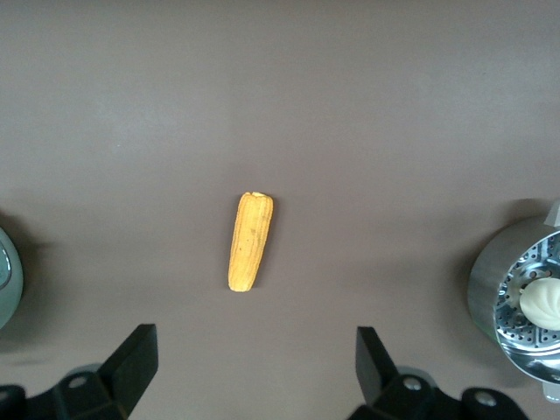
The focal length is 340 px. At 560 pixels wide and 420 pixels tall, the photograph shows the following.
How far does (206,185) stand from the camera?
533 millimetres

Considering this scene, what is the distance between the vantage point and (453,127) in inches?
19.83

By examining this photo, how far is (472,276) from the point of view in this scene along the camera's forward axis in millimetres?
530

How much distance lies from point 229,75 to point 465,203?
40.9 cm

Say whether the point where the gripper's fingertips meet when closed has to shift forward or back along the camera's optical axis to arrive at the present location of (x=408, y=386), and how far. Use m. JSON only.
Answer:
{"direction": "back", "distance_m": 0.061}

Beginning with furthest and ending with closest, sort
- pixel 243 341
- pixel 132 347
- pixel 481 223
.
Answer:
pixel 243 341 > pixel 481 223 > pixel 132 347

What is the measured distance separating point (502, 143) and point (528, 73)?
10.4 cm

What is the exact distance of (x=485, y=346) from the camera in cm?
56.0

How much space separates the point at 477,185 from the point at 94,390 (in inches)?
21.85

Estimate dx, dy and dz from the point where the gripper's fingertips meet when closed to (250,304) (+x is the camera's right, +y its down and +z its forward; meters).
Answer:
(-0.042, 0.095, 0.400)

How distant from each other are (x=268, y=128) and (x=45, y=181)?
371mm

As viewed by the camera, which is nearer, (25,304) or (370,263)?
(370,263)

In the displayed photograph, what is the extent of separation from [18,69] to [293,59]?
42.0 centimetres

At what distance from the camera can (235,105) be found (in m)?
0.510

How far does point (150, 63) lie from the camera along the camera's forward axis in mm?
505

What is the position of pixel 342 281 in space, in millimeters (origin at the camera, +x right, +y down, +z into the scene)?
(98, 114, 551)

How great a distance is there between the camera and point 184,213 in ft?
1.777

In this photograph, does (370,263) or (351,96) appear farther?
(370,263)

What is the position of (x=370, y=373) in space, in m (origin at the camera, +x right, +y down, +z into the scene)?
(0.032, 0.059, 0.123)

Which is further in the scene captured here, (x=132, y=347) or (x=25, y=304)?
(x=25, y=304)

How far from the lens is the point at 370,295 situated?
0.553 m

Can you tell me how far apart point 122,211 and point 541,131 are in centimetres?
65.6

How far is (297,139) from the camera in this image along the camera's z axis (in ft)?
1.692

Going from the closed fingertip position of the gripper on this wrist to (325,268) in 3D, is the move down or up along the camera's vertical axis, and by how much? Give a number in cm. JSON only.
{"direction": "down", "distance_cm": 3.2}

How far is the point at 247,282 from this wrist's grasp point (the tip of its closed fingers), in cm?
36.1

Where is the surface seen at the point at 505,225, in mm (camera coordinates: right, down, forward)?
(349, 22, 525)

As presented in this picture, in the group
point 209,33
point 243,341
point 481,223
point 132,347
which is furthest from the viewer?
point 243,341
